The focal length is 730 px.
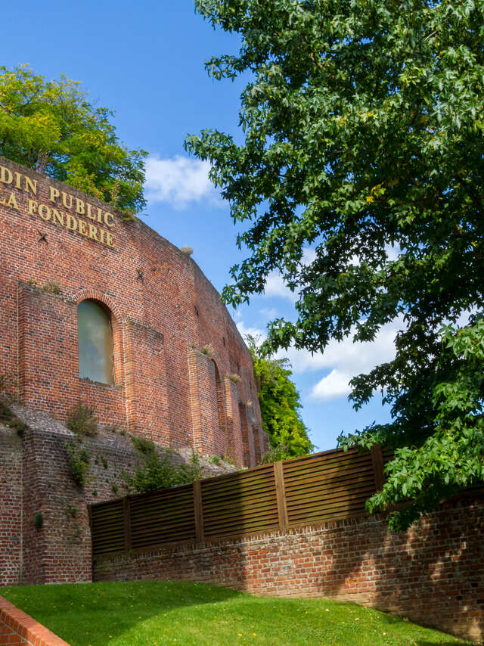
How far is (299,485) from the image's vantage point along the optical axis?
1313cm

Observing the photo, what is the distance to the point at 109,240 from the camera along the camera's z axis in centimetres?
2092

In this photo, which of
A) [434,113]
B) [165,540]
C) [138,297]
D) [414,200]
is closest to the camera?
[434,113]

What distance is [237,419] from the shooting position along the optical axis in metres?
26.8

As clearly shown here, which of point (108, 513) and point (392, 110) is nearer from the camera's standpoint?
point (392, 110)

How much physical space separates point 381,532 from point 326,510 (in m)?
1.14

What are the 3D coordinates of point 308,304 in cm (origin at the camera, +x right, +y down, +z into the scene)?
(95, -26, 1039)

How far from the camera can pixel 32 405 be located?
16.6 meters

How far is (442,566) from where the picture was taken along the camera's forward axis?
1116 centimetres

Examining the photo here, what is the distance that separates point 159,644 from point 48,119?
79.3 ft

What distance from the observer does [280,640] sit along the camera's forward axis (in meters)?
9.55

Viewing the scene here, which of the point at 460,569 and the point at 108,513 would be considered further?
the point at 108,513

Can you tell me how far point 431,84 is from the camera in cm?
901

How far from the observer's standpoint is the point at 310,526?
12703mm

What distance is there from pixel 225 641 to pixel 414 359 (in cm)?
484

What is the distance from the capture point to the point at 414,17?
9859mm

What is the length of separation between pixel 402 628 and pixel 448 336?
4.96 meters

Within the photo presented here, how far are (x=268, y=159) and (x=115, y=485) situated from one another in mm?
8869

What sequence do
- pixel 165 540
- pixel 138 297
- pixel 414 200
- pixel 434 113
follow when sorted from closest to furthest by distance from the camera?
pixel 434 113
pixel 414 200
pixel 165 540
pixel 138 297

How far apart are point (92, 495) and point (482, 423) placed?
32.5ft

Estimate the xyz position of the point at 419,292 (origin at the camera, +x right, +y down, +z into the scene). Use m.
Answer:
(2.42, -0.42, 9.92)

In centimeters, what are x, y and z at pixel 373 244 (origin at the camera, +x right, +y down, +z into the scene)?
(205, -122, 1129)

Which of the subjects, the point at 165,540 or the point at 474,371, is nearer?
the point at 474,371
